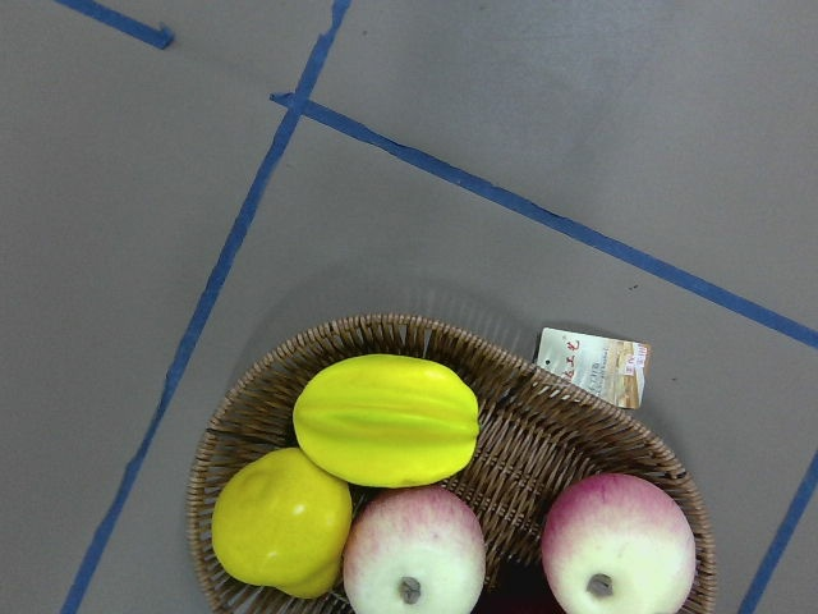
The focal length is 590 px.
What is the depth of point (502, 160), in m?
0.375
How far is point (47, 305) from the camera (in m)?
0.381
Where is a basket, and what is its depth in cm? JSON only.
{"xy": [550, 435], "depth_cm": 37.2}
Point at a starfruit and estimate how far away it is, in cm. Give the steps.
Pixel: (387, 421)
Edges: (294, 420), (477, 420)
Size in pixels = 477 - 294 = 183 px
Real size ≈ 10.2 cm
Distance from the camera = focal length · real size / size in pixels = 590 · 10.2 / 183 = 32.9 cm
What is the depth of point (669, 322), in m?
0.380
